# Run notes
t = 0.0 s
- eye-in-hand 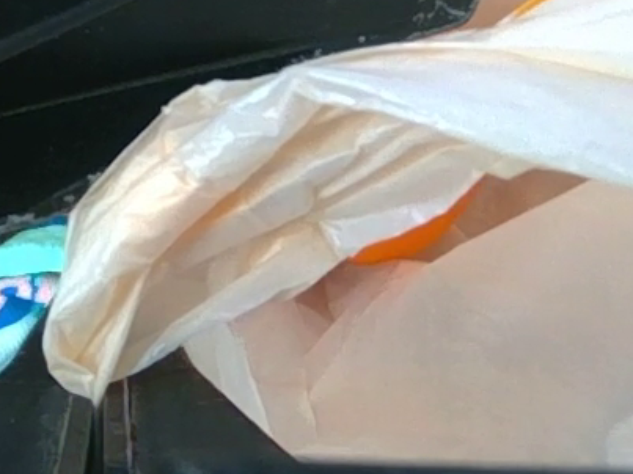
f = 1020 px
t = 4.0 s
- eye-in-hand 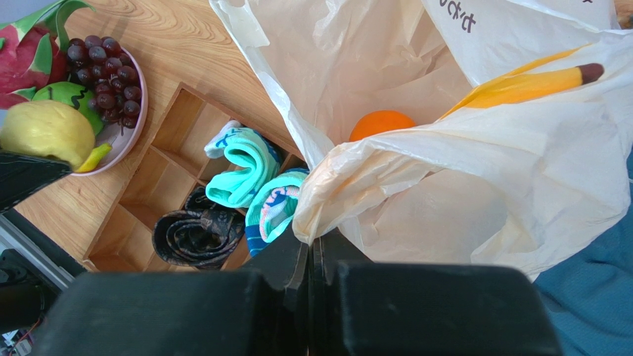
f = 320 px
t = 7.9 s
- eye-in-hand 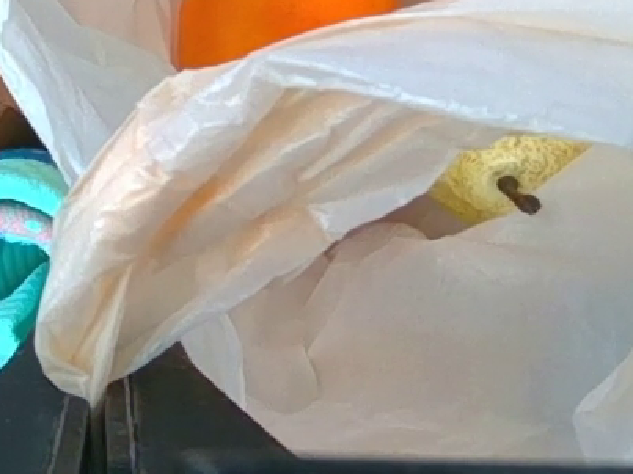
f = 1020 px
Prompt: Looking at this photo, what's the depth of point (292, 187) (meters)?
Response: About 0.123 metres.

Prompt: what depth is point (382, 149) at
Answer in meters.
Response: About 0.126 metres.

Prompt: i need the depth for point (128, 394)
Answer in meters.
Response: About 0.098 metres.

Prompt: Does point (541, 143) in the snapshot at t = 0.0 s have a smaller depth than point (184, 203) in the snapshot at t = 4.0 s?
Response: Yes.

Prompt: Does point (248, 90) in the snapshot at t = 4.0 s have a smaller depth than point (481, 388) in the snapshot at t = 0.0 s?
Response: No.

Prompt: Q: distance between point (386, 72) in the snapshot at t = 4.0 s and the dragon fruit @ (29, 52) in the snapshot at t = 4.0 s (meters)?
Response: About 0.445 metres.

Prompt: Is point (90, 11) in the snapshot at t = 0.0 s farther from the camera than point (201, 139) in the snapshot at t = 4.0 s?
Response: No.

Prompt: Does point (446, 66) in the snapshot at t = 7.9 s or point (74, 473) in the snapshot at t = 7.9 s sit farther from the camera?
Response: Point (446, 66) in the snapshot at t = 7.9 s.

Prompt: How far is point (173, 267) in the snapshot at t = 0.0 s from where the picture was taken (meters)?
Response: About 0.106 metres.

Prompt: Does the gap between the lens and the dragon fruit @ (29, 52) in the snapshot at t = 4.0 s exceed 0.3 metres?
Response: Yes.

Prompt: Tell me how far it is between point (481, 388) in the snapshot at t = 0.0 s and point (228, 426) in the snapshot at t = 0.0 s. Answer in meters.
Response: About 0.068 metres.

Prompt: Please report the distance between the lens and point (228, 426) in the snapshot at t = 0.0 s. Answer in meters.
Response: About 0.091 metres.

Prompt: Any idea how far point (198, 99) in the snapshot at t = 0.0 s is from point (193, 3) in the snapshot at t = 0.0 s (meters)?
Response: About 0.018 metres.

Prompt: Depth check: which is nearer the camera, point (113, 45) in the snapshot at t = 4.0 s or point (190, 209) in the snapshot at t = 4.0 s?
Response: Point (190, 209) in the snapshot at t = 4.0 s.

